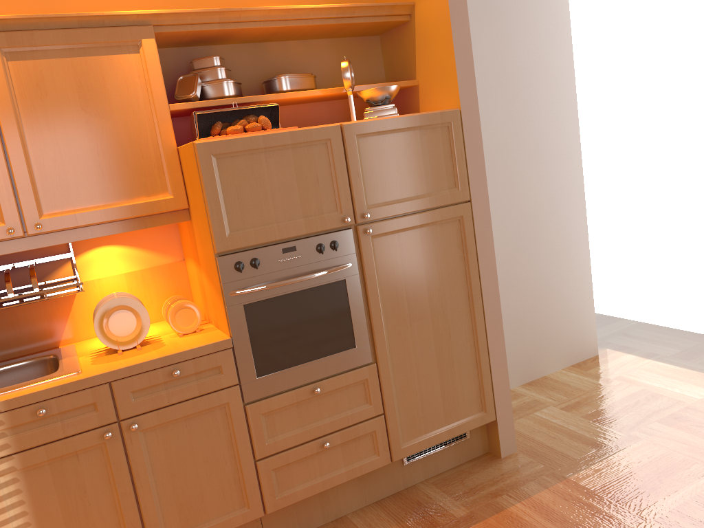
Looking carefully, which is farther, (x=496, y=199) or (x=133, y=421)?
(x=496, y=199)

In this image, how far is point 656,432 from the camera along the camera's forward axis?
302 centimetres

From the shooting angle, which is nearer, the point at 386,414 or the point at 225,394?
the point at 225,394

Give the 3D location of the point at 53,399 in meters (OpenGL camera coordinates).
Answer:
(-1.01, -0.46, -2.06)

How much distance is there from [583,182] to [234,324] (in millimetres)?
2617

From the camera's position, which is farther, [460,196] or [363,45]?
[363,45]

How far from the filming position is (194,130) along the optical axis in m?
2.42

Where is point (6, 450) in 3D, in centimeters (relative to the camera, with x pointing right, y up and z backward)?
(-114, -61, -201)

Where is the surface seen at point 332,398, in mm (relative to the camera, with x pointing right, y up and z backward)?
(-82, -563, -2554)

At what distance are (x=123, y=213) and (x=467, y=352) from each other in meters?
1.63

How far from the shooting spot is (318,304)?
8.15ft

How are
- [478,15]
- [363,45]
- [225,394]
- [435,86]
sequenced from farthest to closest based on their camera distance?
[478,15] > [363,45] > [435,86] > [225,394]

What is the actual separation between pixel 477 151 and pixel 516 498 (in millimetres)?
1544

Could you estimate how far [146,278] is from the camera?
2735 mm

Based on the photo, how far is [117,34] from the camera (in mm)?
2291

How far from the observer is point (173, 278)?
110 inches

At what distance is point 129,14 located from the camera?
2287 millimetres

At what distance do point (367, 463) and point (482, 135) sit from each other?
1957 mm

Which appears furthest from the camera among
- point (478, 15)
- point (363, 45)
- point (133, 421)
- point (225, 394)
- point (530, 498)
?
point (478, 15)

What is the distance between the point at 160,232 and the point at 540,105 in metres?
2.37

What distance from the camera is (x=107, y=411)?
2.14 meters

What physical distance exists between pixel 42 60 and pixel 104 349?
3.63 feet

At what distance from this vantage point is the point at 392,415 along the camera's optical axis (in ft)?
8.82
